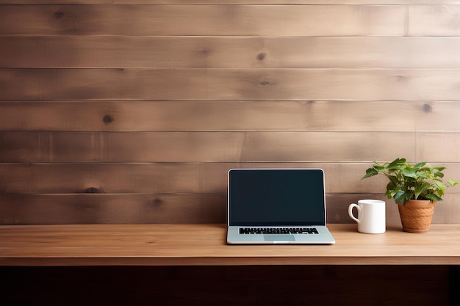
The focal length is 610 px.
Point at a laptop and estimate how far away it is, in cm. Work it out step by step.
Position in the image: (277, 207)
Endpoints: (227, 202), (325, 210)
Size in pixels = √((325 − 227)² + (210 − 202)²) = 98 px
Real size ≈ 31.3 cm
Distance from the camera = focal length × real size ÷ size in pixels = 610 × 31.3 ÷ 98 = 194.8 cm
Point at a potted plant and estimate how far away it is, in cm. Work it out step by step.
Position in the image: (413, 190)
Endpoints: (391, 162), (432, 216)
Size in pixels = √((432 − 391)² + (216 − 162)²) = 68 px
Real size ≈ 20.9 cm
Distance from the camera = focal length × real size ÷ size in pixels = 610 × 20.9 ÷ 68 = 187.5 cm
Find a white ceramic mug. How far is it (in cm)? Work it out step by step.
Position in the image: (369, 216)
Endpoints: (358, 201), (383, 232)
Size in pixels = √((383 − 358)² + (232 − 201)²) = 40 px
Real size ≈ 12.4 cm
Distance from the camera = focal length × real size ÷ size in pixels = 610 × 12.4 ÷ 40 = 189.1 cm
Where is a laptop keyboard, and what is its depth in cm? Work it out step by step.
Position in the image: (278, 230)
Endpoints: (239, 230), (317, 231)
Size in pixels = √((317 − 239)² + (231 − 230)²) = 78 px
Real size ≈ 23.8 cm
Distance from the camera = focal length × real size ÷ size in pixels = 610 × 23.8 ÷ 78 = 186.1 cm
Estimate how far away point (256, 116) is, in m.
2.040
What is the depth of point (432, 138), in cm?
204.2
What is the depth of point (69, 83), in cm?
203.5
